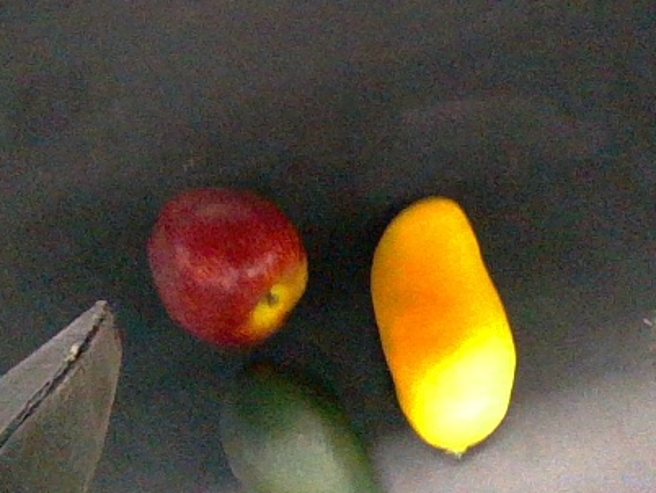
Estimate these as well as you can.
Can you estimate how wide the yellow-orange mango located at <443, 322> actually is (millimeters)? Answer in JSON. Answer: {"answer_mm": 54}
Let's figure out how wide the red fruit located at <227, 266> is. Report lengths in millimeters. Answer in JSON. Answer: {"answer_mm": 74}
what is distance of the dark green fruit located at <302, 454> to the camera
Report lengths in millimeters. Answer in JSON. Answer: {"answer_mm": 257}
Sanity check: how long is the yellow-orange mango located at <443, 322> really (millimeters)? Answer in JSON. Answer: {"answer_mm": 104}
